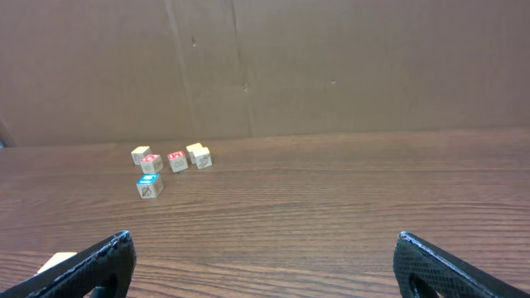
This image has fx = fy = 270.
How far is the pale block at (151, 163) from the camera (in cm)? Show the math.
True size ≈ 4.2 cm
Edges: (140, 163), (162, 163)
Size in pixels = 162 − 140 = 22 px
Depth = focal length × true size ÷ size in pixels = 270 × 4.2 ÷ 22 = 51.5 cm
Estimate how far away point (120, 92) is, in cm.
67.2
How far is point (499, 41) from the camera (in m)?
0.480
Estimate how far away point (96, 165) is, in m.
0.618
